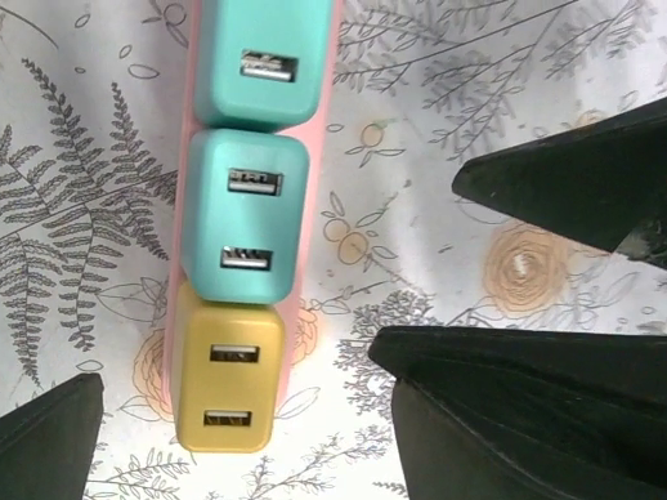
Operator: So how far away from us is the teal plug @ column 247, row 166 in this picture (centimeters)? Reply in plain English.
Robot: I'd say 12.6 centimeters.
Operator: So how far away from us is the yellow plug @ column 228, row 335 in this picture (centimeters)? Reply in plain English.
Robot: I'd say 13.7 centimeters.
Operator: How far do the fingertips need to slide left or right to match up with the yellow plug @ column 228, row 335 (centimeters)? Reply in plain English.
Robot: Close to 0.5 centimeters to the left.
